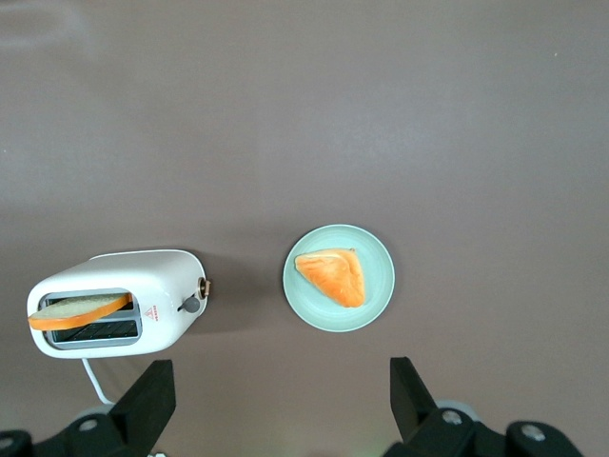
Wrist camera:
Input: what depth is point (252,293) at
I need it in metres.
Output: Approximately 0.687m.
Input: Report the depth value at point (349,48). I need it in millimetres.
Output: Close to 620mm.
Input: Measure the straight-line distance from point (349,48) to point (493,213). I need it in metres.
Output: It comes to 0.386m.
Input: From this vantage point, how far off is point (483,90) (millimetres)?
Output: Roughly 627mm from the viewpoint.
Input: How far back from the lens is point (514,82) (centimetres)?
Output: Somewhere near 62.4cm.
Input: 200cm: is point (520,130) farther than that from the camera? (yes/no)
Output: No.
